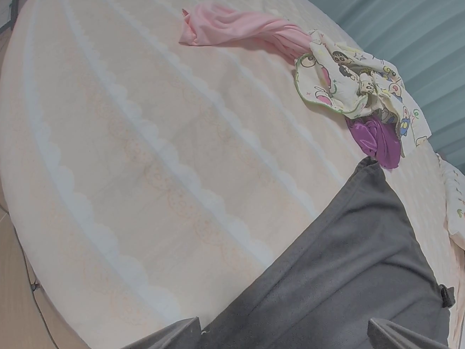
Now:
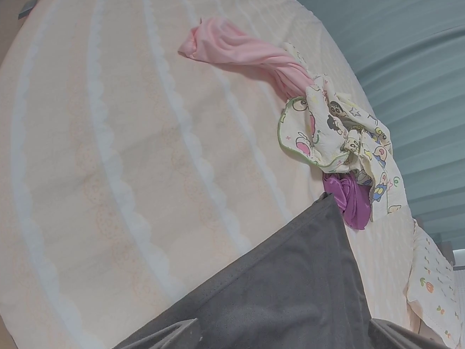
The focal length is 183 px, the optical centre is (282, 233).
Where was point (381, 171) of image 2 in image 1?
[401, 105]
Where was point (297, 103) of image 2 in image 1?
[305, 60]
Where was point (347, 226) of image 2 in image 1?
[382, 167]
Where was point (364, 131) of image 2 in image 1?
[373, 72]
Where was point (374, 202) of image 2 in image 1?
[402, 137]
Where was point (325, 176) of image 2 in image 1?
[350, 123]
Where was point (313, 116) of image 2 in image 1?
[325, 68]
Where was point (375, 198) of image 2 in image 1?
[402, 133]
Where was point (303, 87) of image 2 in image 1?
[306, 44]
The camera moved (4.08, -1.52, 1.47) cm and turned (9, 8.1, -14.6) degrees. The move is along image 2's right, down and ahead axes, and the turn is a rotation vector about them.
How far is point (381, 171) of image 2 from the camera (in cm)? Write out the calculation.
Match in image 1: (401, 105)
Lens distortion: too large to triangulate
Depth by eye ≈ 27.5 cm
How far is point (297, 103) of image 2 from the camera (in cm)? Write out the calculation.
Match in image 1: (305, 60)
Lens distortion: too large to triangulate
Depth by eye ≈ 25.4 cm
